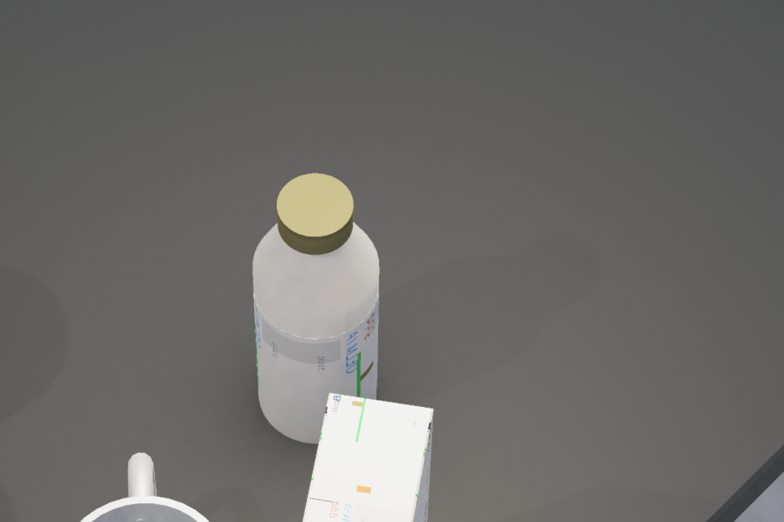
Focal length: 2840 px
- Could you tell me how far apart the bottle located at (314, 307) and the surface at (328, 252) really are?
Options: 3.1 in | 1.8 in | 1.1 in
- 1.1 in
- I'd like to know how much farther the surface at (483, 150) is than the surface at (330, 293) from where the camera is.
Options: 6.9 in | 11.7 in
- 6.9 in
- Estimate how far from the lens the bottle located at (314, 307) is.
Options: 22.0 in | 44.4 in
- 44.4 in
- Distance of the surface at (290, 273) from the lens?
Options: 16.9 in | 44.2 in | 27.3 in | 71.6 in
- 44.2 in
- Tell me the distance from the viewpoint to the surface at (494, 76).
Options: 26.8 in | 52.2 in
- 52.2 in
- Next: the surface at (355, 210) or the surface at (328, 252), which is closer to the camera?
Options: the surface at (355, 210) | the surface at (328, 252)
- the surface at (328, 252)
